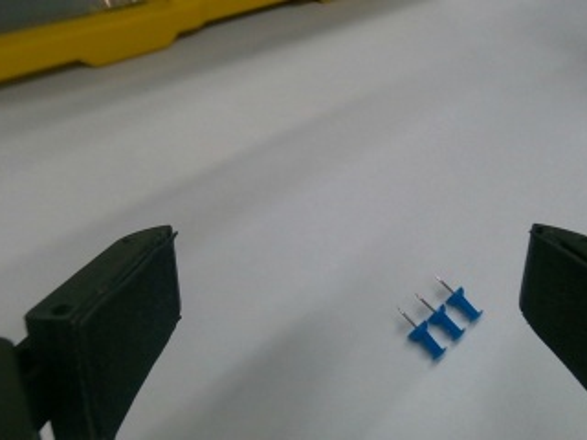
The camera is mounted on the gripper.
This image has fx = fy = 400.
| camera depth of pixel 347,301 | 0.16m |
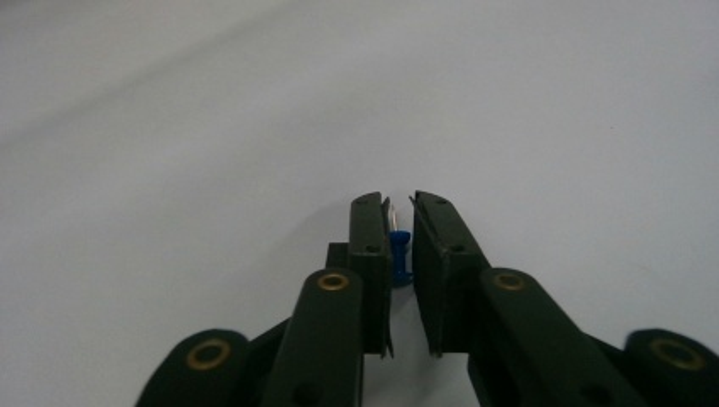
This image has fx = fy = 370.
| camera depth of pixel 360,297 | 0.07m |
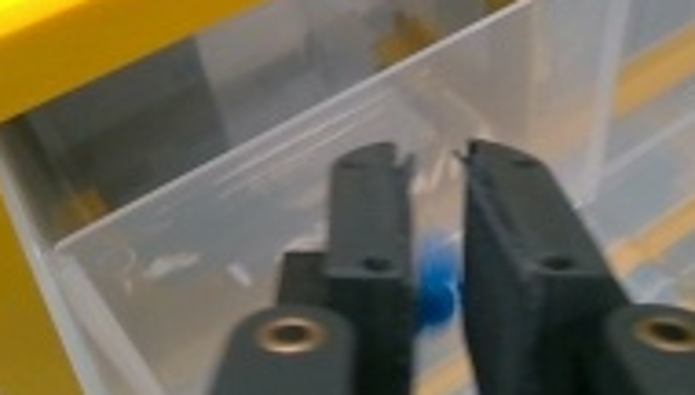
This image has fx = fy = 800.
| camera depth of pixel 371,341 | 0.08m |
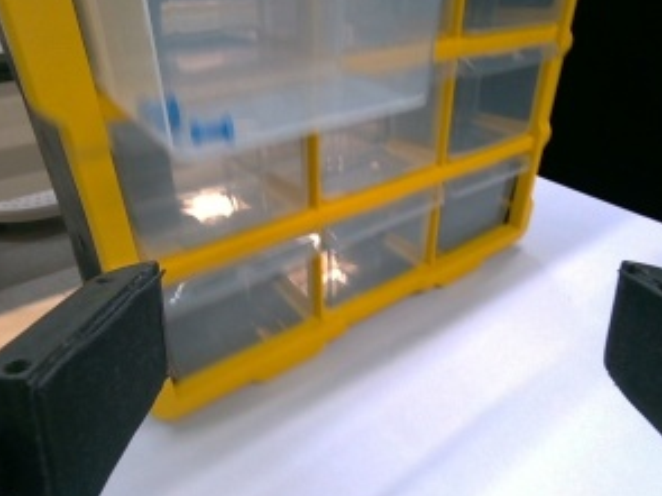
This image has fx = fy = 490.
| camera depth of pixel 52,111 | 0.20m |
